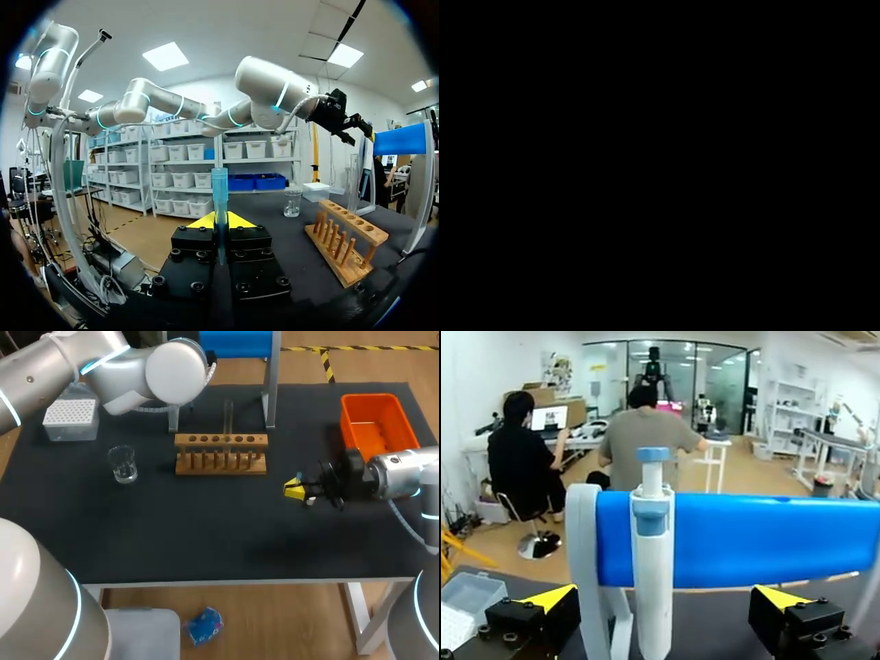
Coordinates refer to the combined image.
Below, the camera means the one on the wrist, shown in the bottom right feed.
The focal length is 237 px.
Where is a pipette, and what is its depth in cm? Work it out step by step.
Pixel: (651, 593)
Endpoints: (633, 572), (673, 572)
Size in pixels = 673 - 633 = 40 px
True size ~ 2.2 cm
Depth = focal length * true size / size in pixels = 237 * 2.2 / 40 = 13.0 cm
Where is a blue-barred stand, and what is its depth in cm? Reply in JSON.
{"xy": [762, 537], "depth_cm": 15.7}
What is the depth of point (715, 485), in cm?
281.7
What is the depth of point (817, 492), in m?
2.420
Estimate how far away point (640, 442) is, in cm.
122.0
